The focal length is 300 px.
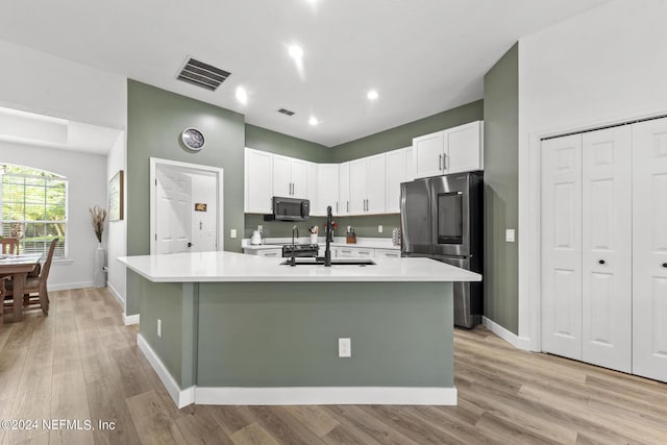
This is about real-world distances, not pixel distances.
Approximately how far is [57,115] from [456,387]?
465cm

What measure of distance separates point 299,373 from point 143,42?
330 cm

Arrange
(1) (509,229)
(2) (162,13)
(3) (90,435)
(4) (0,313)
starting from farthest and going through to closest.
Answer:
(4) (0,313)
(1) (509,229)
(2) (162,13)
(3) (90,435)

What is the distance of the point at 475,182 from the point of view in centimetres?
347

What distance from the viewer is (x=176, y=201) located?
4.02 meters

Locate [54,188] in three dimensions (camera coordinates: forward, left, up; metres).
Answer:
(5.71, 5.37, 0.66)

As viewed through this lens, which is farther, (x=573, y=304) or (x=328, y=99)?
(x=328, y=99)

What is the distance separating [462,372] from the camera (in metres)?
2.36

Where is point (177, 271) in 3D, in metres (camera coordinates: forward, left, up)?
(1.87, 0.98, -0.31)

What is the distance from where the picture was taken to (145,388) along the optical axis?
2.12 m

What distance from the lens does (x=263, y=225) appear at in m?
5.35

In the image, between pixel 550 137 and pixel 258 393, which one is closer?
pixel 258 393

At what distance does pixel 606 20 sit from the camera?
95.9 inches

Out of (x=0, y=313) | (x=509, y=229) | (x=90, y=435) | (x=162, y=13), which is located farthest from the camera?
(x=0, y=313)

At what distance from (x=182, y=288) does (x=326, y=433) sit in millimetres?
1212

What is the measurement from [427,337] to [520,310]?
1.54 meters

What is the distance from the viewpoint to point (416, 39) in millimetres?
2820

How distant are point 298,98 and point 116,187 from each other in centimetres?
315

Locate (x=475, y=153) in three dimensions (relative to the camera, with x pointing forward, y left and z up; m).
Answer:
(3.60, -1.73, 0.84)

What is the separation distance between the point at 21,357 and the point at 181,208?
2123mm

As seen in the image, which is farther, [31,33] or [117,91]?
[117,91]

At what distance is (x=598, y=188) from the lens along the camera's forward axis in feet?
8.20

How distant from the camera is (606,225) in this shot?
2.47 meters
